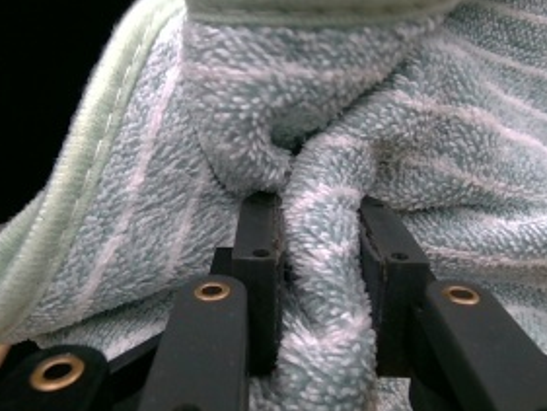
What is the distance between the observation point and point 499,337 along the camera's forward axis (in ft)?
0.198

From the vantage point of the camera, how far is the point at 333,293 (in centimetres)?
8.3

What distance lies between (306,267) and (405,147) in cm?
4.1

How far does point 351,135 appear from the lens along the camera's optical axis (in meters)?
0.098

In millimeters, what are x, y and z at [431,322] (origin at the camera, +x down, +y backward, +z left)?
(19, -67, -25)

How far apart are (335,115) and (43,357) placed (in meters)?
0.075

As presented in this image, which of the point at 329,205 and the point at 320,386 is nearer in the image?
the point at 320,386

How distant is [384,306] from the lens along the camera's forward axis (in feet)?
0.253

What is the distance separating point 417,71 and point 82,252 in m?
0.089

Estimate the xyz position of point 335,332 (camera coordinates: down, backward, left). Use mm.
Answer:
(24, -78, -12)

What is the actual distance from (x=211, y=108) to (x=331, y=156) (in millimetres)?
29

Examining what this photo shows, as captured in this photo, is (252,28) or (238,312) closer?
(238,312)

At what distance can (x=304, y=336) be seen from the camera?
0.260 feet

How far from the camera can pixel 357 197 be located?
99 mm

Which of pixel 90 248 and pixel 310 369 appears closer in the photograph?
pixel 310 369

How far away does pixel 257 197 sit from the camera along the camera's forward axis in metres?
0.099

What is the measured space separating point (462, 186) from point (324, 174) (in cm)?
3.9

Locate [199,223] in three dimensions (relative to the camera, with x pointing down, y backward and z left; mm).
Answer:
(4, -98, 17)

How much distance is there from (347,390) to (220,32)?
0.074 meters

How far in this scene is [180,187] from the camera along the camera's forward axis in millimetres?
98

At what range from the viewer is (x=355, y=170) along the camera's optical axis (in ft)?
0.324
